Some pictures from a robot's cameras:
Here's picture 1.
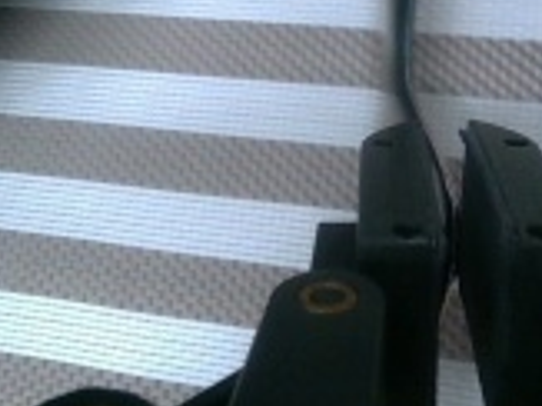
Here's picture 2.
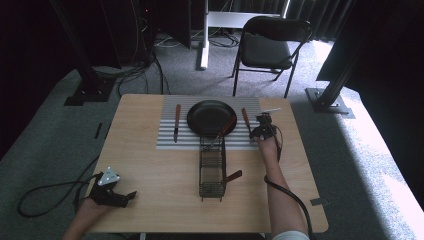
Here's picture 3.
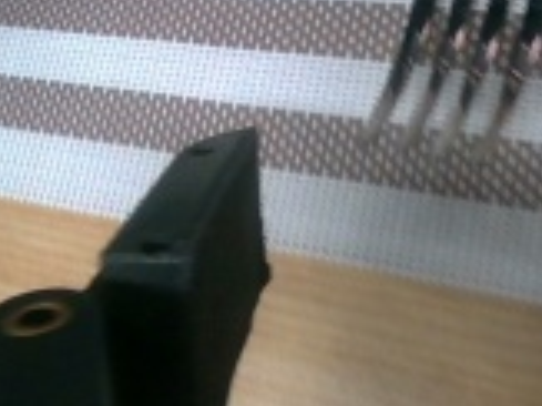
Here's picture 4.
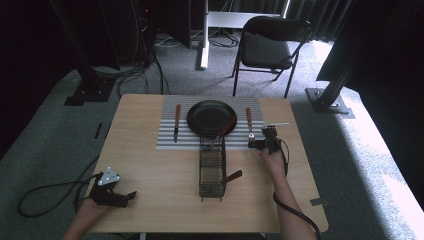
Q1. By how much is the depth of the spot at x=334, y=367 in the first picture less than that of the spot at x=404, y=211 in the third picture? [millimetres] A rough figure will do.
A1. 60

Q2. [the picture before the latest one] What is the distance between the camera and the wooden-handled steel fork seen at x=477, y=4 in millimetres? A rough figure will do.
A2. 121

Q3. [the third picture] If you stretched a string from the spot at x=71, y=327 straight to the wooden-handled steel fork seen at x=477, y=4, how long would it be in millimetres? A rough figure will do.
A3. 88

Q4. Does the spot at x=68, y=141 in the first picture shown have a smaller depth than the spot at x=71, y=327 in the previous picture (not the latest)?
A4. no

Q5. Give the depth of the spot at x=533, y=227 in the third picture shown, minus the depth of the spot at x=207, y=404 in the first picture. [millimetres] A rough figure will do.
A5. 43

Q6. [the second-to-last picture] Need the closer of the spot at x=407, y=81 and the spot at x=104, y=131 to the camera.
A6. spot at x=407, y=81

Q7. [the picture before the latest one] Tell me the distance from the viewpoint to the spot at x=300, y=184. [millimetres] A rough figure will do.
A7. 132

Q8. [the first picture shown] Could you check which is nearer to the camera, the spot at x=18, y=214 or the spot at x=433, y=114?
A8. spot at x=433, y=114

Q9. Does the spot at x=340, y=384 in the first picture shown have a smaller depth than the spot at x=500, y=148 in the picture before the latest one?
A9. yes

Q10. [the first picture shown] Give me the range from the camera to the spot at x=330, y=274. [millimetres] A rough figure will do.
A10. 77

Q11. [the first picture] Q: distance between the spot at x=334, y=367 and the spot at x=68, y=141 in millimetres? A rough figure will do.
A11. 100

